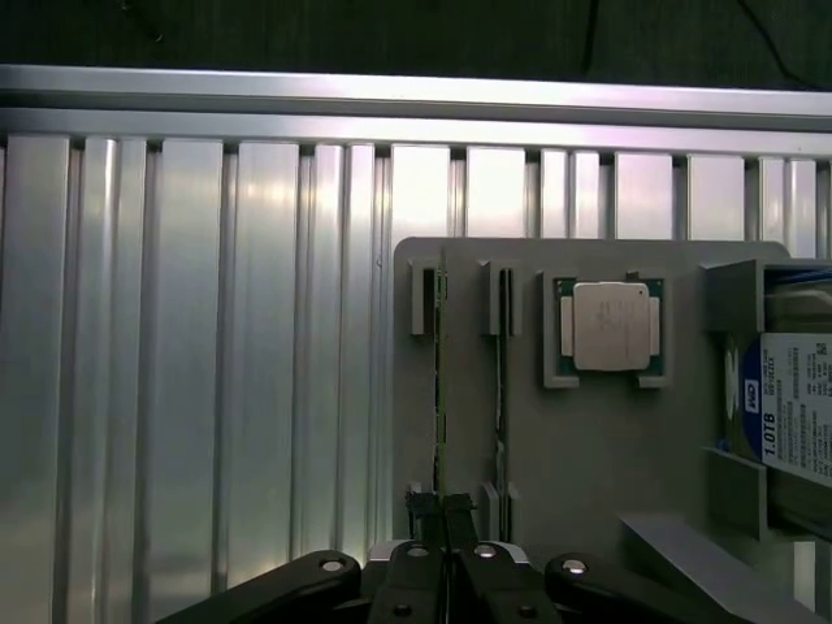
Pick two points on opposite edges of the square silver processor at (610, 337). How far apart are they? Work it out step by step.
True size ≈ 4.3 cm
Opposite edges: (610, 282), (610, 371)
Size in the image = 371 - 282 = 89 px
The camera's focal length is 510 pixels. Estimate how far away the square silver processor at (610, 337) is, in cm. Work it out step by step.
Depth = focal length * true size / size in the image = 510 * 4.3 / 89 = 24.6 cm
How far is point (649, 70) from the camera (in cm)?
116.2
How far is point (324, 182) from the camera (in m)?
0.269
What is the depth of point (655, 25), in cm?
117.0
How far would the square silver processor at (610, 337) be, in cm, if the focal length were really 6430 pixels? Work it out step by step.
Depth = focal length * true size / size in the image = 6430 * 4.3 / 89 = 310.7 cm
